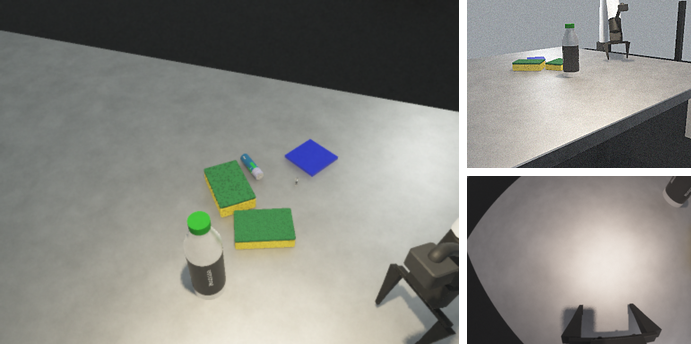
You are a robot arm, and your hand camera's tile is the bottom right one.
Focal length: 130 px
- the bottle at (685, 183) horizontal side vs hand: right
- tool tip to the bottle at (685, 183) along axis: 2.3 centimetres
